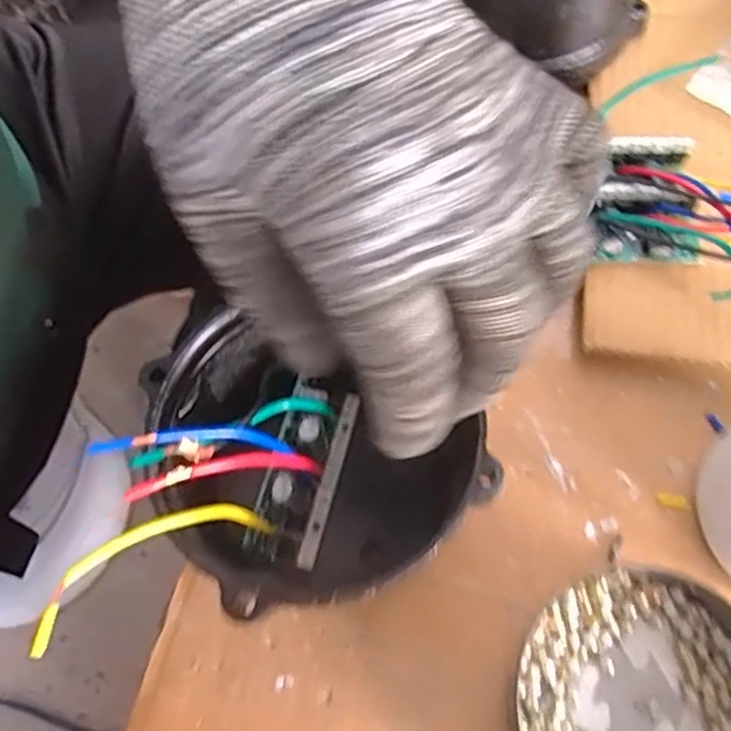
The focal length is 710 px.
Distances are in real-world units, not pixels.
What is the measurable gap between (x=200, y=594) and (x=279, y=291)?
0.585 feet

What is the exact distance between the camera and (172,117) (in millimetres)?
177

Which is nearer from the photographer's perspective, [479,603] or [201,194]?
[201,194]

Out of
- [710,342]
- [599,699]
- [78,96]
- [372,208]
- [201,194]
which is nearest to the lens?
[372,208]

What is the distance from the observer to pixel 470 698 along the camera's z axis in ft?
1.017

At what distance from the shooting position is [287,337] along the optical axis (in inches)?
8.46

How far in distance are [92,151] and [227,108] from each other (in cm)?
37.5

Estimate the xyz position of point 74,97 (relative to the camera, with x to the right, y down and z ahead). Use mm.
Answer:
(-196, -182, 486)

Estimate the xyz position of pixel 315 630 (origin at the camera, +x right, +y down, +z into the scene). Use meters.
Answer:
(-0.021, 0.116, 0.322)

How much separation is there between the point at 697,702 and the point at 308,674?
6.51 inches

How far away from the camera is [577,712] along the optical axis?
29.6cm

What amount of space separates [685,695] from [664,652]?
0.018 metres

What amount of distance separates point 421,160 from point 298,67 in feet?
0.116

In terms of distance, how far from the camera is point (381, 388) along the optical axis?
0.176 metres

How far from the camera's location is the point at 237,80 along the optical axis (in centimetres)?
16.3

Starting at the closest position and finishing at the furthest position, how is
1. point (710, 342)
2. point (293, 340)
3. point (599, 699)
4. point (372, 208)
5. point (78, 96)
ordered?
point (372, 208), point (293, 340), point (599, 699), point (710, 342), point (78, 96)

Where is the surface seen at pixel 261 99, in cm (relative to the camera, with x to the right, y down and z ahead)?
(-2.3, -6.1, 16.1)

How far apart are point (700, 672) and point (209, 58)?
0.303m

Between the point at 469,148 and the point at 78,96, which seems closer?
the point at 469,148

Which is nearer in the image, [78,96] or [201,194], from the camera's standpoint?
[201,194]

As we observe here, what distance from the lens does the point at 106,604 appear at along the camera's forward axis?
874mm

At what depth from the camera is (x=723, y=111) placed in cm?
39.3

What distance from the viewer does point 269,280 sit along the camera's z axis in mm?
202
